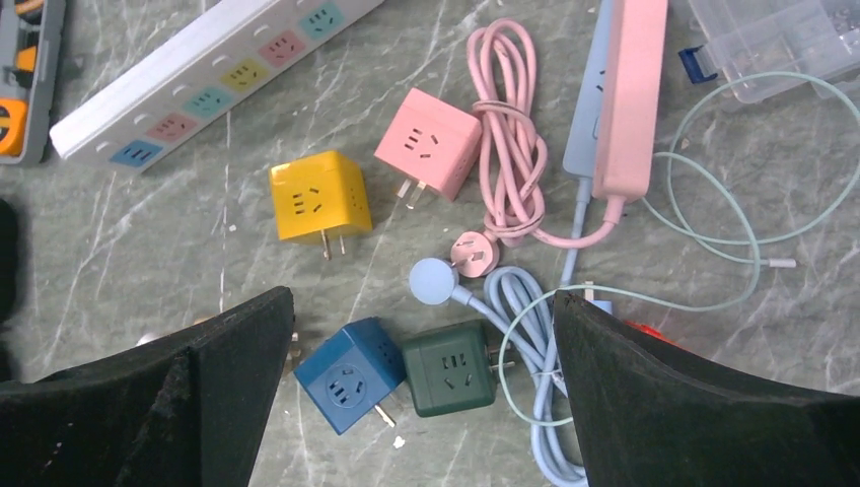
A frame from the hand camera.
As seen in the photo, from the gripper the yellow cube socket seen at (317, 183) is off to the left.
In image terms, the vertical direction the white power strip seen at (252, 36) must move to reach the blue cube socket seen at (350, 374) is down.
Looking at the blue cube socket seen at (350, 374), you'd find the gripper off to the right in this shot.
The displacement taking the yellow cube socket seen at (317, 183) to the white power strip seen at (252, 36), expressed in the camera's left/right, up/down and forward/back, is 5.7 cm to the left, 11.9 cm up and 1.4 cm forward.
